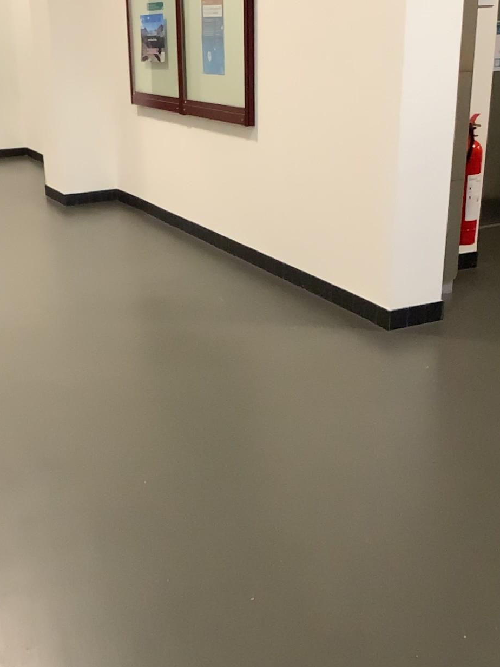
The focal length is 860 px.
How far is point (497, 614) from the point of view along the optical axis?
6.88 ft

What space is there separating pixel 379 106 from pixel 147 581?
2.42 m

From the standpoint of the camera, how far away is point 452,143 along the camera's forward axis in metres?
4.22

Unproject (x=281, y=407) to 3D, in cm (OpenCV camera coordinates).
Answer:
(12, 28, 323)

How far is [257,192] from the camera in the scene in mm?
4914

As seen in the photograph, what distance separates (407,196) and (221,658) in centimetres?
240

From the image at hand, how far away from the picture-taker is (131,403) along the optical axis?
3261 millimetres

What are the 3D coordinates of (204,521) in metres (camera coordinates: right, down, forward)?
(-0.13, 0.54, 2.49)

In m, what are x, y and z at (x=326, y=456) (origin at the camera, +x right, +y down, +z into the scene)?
(0.25, 0.40, 2.87)

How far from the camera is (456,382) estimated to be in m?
3.43

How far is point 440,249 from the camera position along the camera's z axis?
404cm

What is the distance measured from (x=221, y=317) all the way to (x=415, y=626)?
233 cm

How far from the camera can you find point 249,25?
4690 mm

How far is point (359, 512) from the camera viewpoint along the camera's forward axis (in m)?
2.53

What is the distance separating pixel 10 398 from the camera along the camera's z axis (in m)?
3.30

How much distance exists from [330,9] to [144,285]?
66.4 inches

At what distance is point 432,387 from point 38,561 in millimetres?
1733

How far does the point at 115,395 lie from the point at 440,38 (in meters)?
1.99
